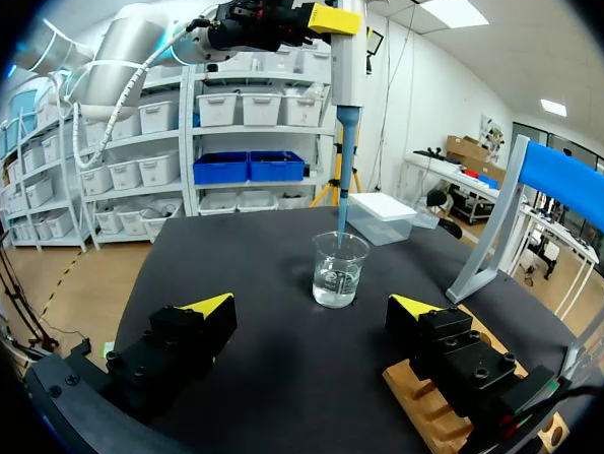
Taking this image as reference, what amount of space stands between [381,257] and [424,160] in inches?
80.62

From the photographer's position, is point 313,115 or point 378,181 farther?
point 378,181

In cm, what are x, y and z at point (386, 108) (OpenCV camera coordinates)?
(97.2, -139.0, 209.0)

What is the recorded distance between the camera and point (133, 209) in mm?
1536

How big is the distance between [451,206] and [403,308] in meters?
3.13

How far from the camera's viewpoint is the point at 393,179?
2.56 metres

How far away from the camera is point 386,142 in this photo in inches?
90.98

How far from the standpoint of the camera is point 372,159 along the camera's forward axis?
234.7 centimetres

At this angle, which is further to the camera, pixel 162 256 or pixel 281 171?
pixel 281 171

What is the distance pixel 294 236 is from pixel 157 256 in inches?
10.76

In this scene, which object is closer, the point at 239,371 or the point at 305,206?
the point at 239,371

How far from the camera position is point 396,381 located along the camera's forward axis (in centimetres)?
15.2

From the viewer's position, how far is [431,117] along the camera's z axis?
2306mm

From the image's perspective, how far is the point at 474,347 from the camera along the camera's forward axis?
0.06 m

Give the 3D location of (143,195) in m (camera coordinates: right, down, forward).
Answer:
(-1.516, -0.286, 1.620)

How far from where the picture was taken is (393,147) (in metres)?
2.37

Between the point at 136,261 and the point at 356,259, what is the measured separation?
184.2 cm
